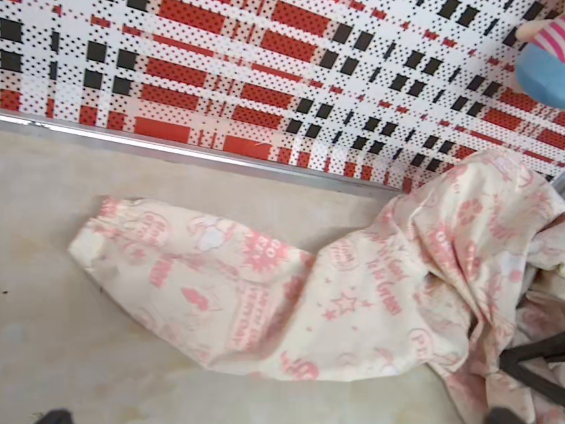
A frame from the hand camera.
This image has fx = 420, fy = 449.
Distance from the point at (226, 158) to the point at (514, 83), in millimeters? Approximately 418 mm
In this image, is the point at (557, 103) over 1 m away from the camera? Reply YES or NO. NO
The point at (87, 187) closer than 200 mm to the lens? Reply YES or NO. NO
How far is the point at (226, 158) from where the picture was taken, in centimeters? Approximately 54.3 cm
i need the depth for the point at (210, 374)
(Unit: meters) Approximately 0.329 m
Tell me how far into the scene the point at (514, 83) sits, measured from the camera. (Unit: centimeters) Approximately 59.6 cm
